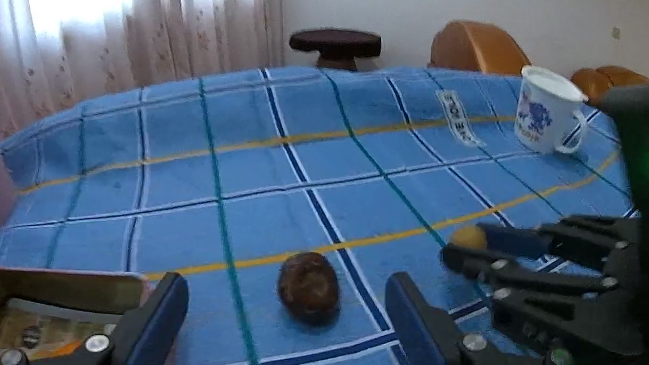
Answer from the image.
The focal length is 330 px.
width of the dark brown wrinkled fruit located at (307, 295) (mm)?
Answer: About 35 mm
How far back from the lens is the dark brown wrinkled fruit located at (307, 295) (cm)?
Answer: About 17 cm
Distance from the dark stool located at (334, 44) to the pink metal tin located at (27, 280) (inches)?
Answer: About 78 in
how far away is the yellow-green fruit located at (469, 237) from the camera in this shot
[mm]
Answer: About 178 mm
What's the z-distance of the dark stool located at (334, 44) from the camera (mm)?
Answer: About 1824 mm
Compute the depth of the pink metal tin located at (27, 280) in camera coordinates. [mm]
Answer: About 161 mm
